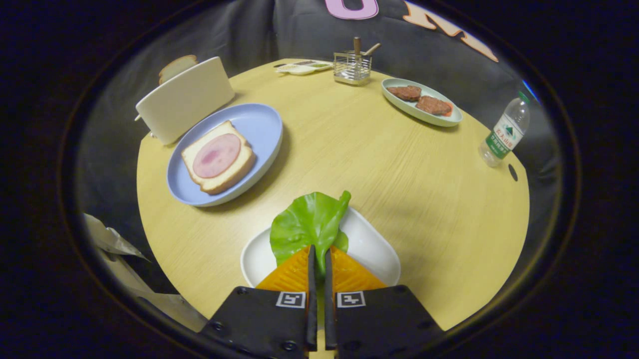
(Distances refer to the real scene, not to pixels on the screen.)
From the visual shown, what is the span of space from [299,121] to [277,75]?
0.346 meters

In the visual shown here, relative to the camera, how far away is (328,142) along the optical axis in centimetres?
23.8

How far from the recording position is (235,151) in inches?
7.47

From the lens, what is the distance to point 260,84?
37.6 cm

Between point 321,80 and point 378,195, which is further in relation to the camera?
point 321,80

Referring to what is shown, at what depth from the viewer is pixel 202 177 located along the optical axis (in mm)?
173

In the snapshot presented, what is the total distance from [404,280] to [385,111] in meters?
0.328

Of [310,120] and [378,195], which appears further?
[310,120]

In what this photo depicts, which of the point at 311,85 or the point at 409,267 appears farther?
the point at 311,85

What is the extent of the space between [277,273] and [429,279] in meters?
0.170

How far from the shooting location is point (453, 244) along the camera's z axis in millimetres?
151

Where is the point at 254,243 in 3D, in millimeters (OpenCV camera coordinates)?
(-75, 71, 157)

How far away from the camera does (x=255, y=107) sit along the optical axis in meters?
0.241

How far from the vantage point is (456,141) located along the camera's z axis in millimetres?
239

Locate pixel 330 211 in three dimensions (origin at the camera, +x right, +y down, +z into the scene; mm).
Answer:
(6, 28, 154)

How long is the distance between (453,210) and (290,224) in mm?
216

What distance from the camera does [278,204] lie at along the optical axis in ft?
0.612
